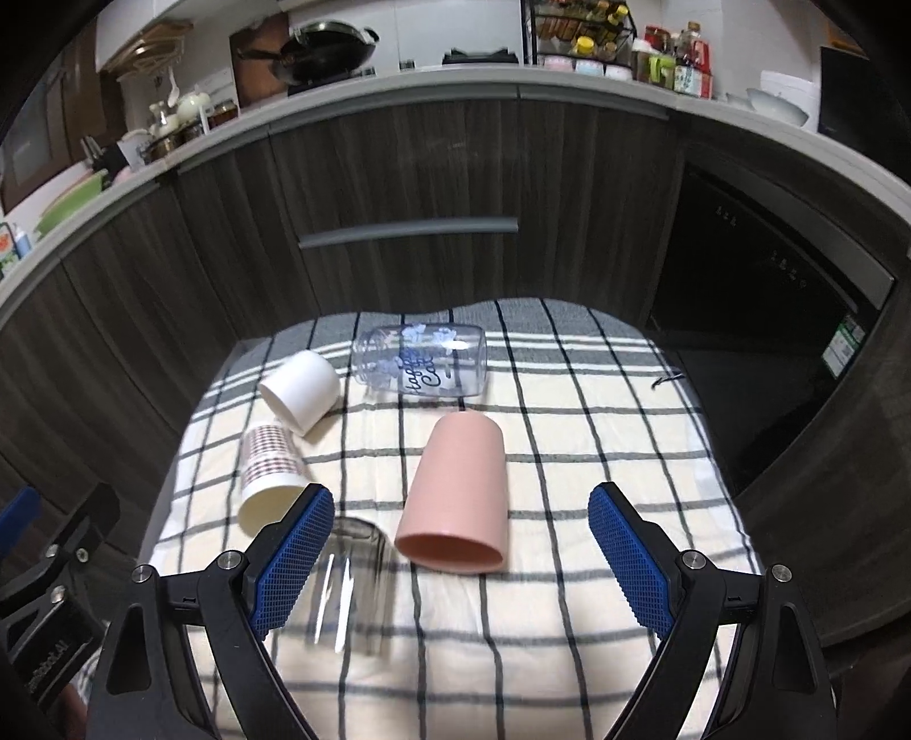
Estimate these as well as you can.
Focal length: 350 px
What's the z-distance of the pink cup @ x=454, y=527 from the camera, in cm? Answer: roughly 19.3 cm
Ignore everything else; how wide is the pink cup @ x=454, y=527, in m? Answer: roughly 0.066 m
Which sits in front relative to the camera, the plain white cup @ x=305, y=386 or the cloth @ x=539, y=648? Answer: the cloth
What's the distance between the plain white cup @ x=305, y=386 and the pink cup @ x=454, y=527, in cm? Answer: roughly 19.8 cm
